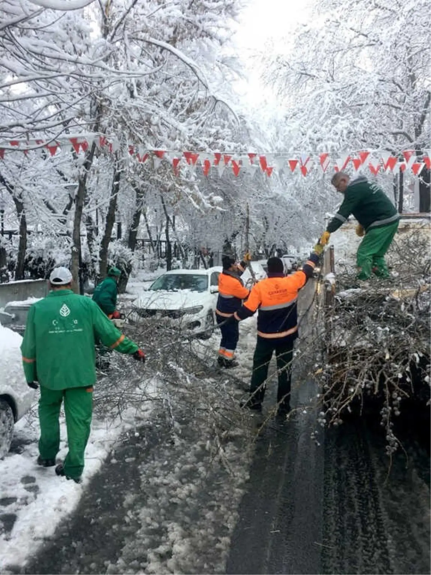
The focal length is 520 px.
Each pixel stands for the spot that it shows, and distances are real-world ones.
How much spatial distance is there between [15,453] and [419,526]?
3.47 meters

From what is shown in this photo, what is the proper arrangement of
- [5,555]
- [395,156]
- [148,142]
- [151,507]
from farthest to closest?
1. [395,156]
2. [148,142]
3. [151,507]
4. [5,555]

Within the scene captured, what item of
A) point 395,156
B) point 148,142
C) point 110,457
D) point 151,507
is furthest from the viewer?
point 395,156

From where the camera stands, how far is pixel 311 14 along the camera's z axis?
1711 cm

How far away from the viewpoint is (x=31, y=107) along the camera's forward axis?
42.3 ft

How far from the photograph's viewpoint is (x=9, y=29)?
16.3 feet

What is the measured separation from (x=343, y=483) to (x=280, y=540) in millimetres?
1046

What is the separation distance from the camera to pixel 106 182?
17656 mm

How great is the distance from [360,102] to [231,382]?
11091mm

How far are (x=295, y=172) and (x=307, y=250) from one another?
2133cm

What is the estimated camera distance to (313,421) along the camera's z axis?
5883mm

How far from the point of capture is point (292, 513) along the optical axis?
3.79m

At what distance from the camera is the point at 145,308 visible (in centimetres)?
848

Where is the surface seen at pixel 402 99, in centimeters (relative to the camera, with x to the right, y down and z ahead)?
(561, -565, 1550)

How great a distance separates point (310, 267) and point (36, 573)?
4049 millimetres

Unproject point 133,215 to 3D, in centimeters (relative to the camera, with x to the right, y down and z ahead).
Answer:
(-304, -269, 1923)

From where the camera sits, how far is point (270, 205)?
80.9 ft

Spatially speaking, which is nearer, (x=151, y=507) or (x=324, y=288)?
(x=151, y=507)

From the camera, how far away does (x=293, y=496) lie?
13.3ft

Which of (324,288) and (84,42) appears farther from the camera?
(84,42)

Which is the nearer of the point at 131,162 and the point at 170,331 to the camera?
the point at 170,331

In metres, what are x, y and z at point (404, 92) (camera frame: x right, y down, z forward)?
(5.53, -5.71, 15.12)

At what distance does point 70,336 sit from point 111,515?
139 cm
